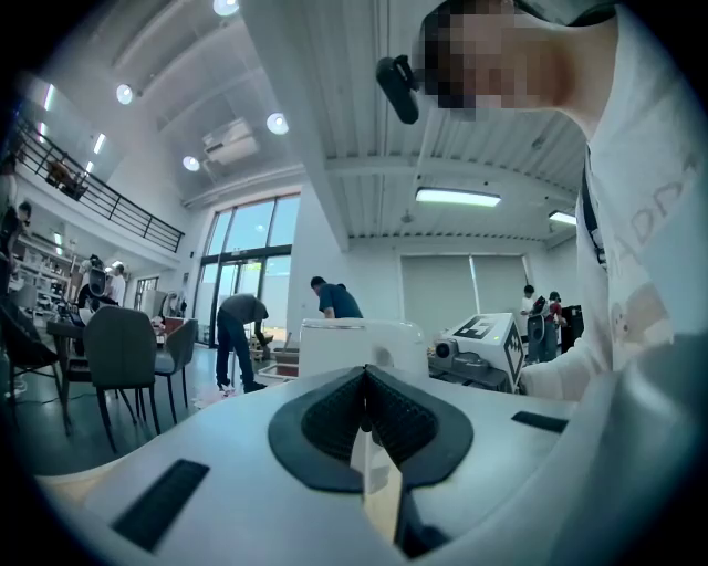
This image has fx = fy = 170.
Operator: Report the depth value at the point at (233, 226).
Robot: Maybe 4.15 m.
Operator: Depth to the point at (322, 244), please.
Robot: About 3.64 m.
Operator: The point at (393, 233) vs the point at (322, 175), which is nearer the lens?
Robot: The point at (322, 175) is the nearer one.
Operator: Depth reading at the point at (445, 299)?
Robot: Maybe 3.43 m.
